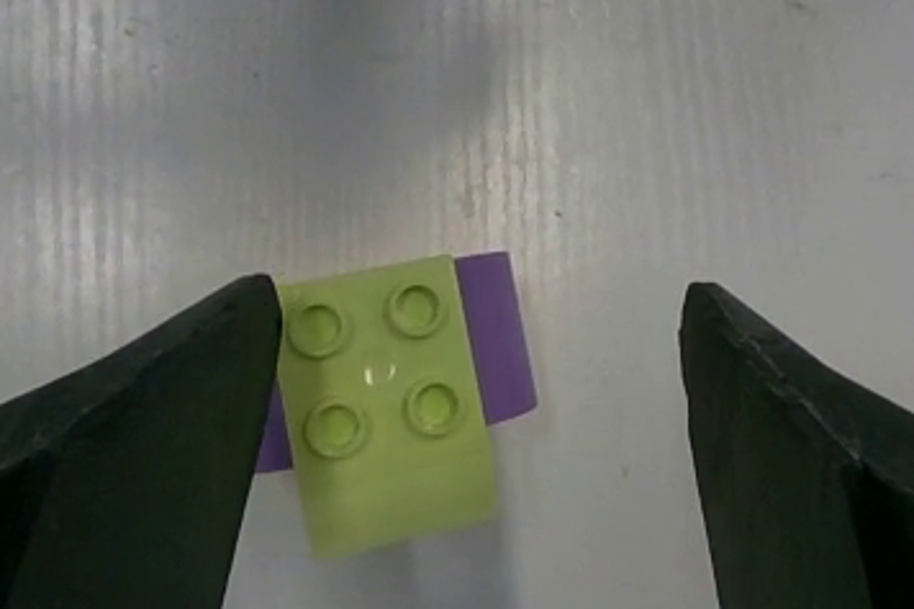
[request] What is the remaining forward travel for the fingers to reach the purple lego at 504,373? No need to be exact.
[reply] 1 cm forward.
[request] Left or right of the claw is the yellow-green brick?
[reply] left
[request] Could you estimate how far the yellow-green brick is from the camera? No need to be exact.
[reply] It's roughly 16 cm from the lens.
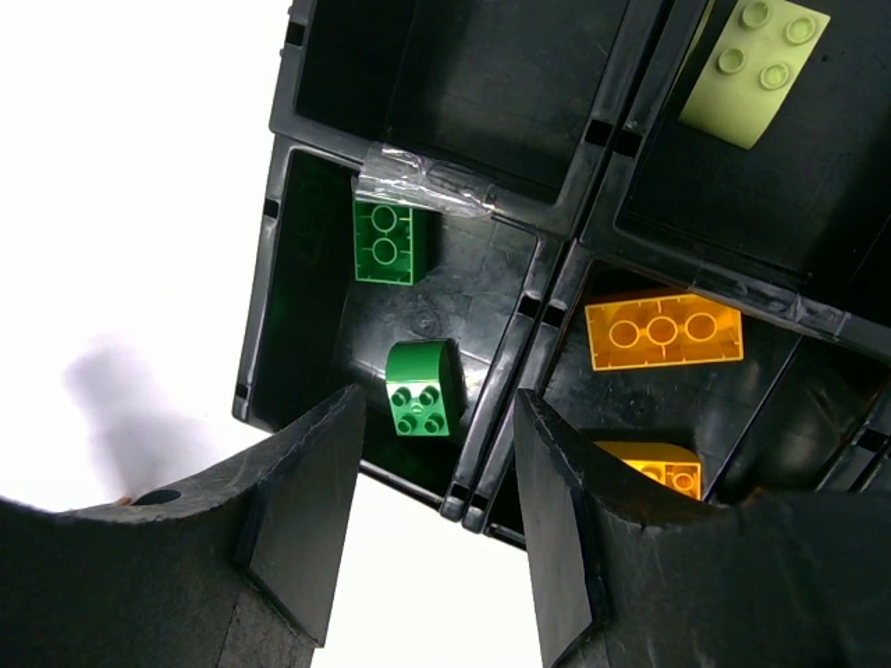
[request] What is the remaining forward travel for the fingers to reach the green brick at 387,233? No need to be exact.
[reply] 13 cm forward.
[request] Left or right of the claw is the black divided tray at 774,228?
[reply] right
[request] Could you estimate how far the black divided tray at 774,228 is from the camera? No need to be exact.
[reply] It's roughly 23 cm from the lens.
